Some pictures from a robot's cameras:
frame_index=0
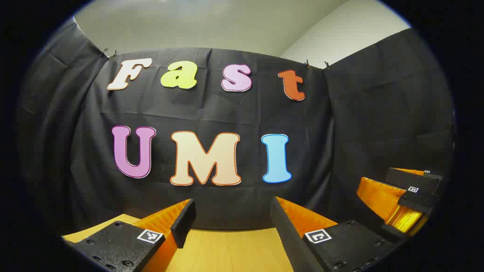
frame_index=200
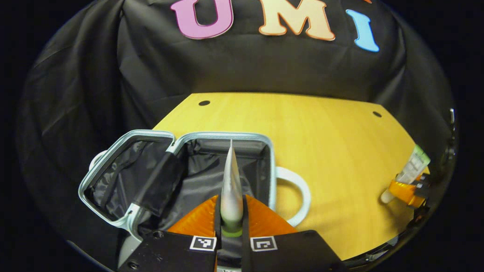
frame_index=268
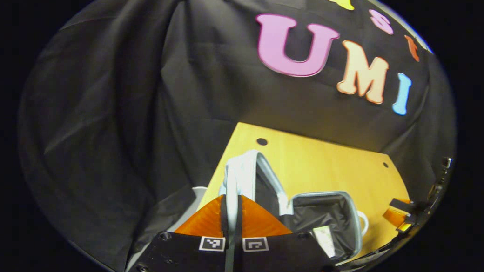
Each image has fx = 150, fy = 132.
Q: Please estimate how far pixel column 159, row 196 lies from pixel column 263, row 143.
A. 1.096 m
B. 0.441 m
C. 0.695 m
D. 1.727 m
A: C. 0.695 m
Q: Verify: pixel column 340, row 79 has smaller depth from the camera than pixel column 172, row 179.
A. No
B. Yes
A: B. Yes
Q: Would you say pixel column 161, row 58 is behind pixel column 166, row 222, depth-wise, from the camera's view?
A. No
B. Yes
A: A. No
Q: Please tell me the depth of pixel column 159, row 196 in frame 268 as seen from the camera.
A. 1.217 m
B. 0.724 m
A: B. 0.724 m
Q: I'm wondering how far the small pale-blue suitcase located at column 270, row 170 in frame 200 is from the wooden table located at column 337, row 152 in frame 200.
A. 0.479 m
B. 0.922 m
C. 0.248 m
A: C. 0.248 m
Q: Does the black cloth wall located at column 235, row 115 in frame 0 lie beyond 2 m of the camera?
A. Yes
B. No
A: B. No
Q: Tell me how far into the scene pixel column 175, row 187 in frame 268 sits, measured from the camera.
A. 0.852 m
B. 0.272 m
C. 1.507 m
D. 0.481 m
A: A. 0.852 m
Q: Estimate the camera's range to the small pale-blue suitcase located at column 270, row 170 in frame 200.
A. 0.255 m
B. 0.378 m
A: A. 0.255 m
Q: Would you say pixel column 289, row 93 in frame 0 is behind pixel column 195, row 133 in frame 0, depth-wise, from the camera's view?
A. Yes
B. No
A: A. Yes
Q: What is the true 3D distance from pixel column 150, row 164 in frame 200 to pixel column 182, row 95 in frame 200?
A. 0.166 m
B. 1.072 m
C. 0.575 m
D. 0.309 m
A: C. 0.575 m
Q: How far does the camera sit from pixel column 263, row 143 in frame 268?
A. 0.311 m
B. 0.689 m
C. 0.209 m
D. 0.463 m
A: B. 0.689 m
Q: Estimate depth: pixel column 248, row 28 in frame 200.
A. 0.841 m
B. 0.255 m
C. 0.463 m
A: C. 0.463 m
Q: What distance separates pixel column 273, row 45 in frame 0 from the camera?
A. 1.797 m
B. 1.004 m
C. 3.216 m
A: A. 1.797 m
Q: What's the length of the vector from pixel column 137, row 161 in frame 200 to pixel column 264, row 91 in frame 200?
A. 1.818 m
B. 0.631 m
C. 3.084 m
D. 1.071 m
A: B. 0.631 m
